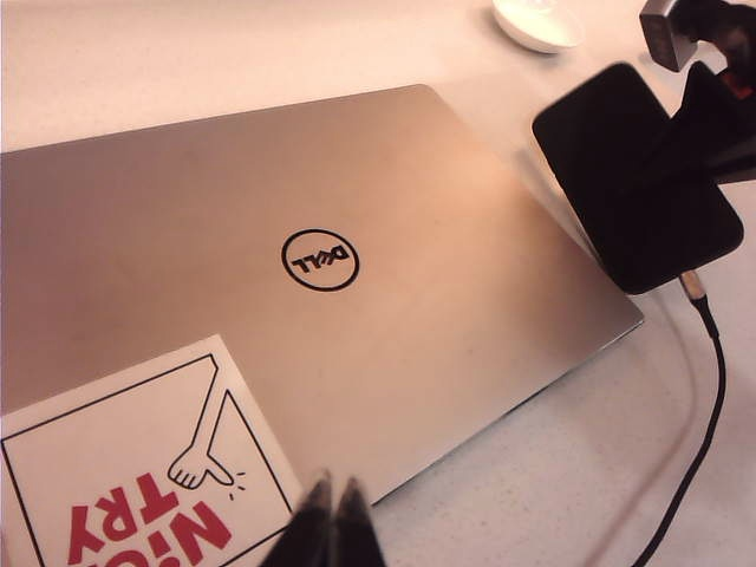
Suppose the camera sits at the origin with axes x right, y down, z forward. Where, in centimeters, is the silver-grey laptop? 0.1, 0.3, 27.6
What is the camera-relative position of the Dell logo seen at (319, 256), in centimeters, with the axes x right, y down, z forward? -3.5, -1.4, 27.6
